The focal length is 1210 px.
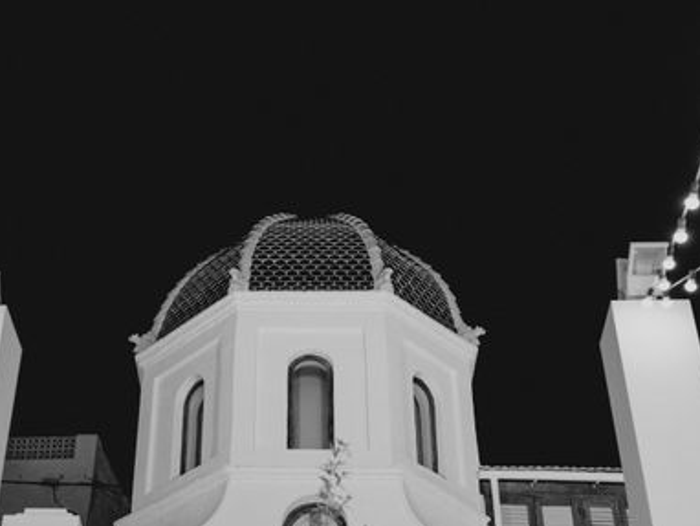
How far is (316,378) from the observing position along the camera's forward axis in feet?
54.4

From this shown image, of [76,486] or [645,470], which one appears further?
[76,486]

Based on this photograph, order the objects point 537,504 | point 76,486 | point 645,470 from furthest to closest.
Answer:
point 76,486, point 537,504, point 645,470

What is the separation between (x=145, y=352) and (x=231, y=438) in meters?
2.82

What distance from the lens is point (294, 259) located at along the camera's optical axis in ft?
57.9

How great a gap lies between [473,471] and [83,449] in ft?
34.6

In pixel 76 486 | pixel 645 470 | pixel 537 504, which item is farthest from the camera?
pixel 76 486

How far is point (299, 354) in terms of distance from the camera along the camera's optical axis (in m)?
16.5

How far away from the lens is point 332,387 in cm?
1636

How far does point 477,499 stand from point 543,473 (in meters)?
1.10

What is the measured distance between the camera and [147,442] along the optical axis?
55.2 feet

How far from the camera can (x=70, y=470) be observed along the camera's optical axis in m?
24.1

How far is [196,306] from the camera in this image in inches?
698

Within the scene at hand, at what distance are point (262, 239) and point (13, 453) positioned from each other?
31.5 feet

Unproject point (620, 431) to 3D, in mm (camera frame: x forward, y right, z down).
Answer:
(8189, 1816, 1137)

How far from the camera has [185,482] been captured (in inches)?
621

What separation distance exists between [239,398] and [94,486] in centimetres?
924

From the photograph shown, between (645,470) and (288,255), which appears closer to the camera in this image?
(645,470)

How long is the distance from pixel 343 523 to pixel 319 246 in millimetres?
4621

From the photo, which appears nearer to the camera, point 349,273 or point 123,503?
point 349,273

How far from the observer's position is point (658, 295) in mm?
8317

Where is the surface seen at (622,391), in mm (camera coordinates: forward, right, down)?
(8132, 1813, 858)

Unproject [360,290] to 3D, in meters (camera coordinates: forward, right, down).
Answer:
(17.06, 0.14, 0.39)
